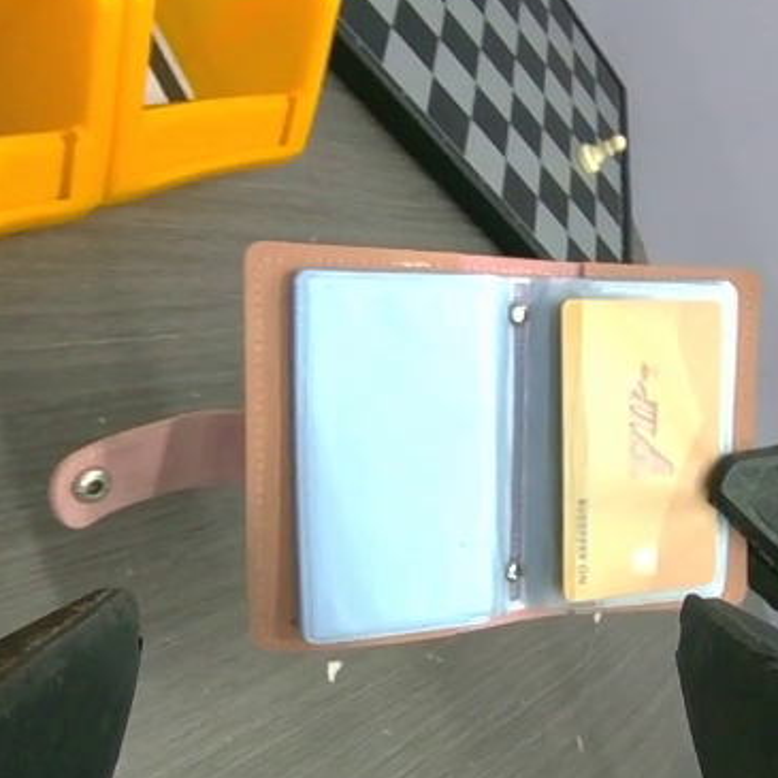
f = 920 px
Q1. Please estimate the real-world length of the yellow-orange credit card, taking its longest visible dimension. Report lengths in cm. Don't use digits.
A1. Eight centimetres

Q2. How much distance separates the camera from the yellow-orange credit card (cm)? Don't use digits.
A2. Twenty-six centimetres

